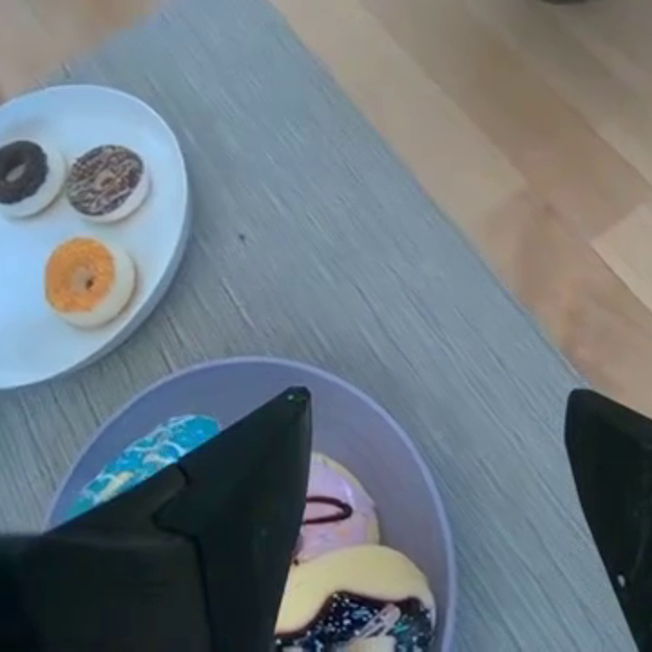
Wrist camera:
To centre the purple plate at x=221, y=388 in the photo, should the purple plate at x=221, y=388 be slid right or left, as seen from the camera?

right

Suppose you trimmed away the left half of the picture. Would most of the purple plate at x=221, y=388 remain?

no

